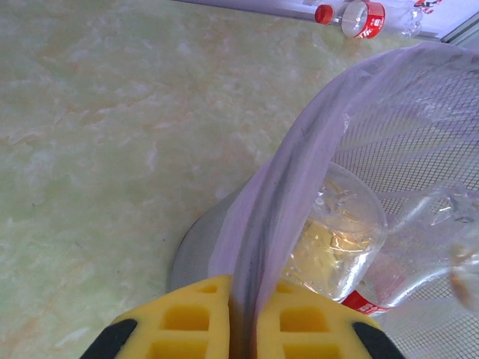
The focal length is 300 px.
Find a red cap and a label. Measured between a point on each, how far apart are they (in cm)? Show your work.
Red cap: at (325, 11), depth ≈ 50.0 cm
Label: at (376, 13), depth ≈ 52.1 cm
Gap in the image plane ≈ 9.9 cm
Depth gap = 52.1 - 50.0 = 2.1 cm
Distance = sqrt(gap in the image plane^2 + depth gap^2) = sqrt(9.9^2 + 2.1^2) = 10.1 cm
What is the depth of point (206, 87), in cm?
42.1
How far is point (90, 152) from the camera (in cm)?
33.9
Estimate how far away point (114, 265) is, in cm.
31.6
